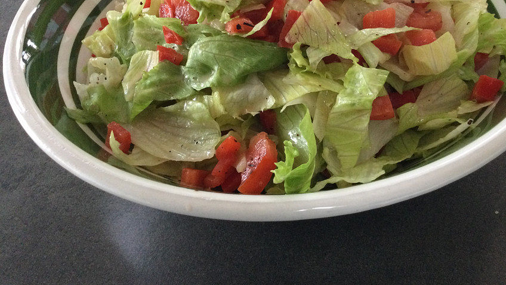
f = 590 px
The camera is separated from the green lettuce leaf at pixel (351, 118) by 11 in.
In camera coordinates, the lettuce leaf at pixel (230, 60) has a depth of 11 in.
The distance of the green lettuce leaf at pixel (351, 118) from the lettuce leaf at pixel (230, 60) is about 3 in.
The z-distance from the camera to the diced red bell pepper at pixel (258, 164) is 11 in.
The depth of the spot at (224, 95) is 12 in.
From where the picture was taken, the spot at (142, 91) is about 12 in away.
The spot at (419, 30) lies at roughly 12 in from the camera.
